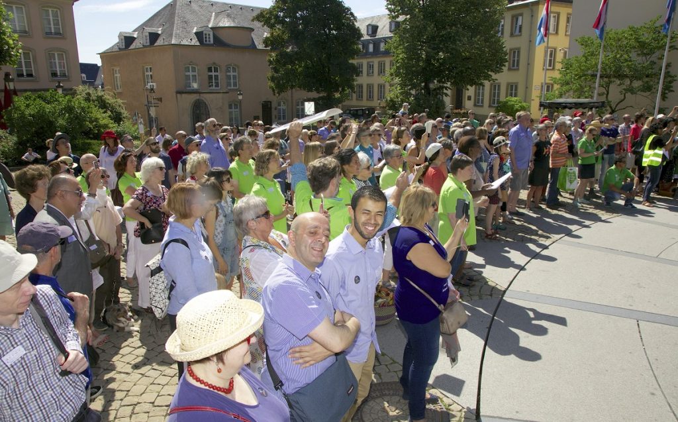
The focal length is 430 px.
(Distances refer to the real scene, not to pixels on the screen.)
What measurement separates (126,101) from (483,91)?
33.2 m

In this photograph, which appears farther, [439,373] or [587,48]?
[587,48]

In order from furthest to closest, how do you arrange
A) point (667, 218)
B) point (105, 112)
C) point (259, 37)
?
point (259, 37) > point (105, 112) > point (667, 218)

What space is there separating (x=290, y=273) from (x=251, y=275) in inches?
32.7

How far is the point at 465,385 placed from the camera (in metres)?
4.19

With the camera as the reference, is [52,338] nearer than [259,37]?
Yes

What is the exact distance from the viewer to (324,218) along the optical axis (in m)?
2.77

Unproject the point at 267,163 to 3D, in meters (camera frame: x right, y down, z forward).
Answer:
(-0.87, -0.58, 5.25)

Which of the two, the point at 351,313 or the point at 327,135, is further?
the point at 327,135

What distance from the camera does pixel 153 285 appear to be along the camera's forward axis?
3420 mm

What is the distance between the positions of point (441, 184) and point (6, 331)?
5.39 m

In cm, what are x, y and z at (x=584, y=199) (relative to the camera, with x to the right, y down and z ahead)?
(638, -31, 1120)

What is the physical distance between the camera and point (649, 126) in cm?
1148

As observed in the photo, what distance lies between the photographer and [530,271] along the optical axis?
6.88 meters

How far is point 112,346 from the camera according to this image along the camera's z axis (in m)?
4.91

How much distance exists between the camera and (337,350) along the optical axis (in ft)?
7.79

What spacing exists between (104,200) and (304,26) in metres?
33.4

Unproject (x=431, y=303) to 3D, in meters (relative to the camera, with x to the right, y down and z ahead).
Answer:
(0.72, 0.71, 3.34)

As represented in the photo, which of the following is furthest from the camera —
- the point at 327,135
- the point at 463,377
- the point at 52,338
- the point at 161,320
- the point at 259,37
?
the point at 259,37

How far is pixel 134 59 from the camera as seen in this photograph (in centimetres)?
3916

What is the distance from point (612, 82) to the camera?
26.2 metres

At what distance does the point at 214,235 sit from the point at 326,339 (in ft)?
9.82

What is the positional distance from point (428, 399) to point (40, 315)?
3043 mm
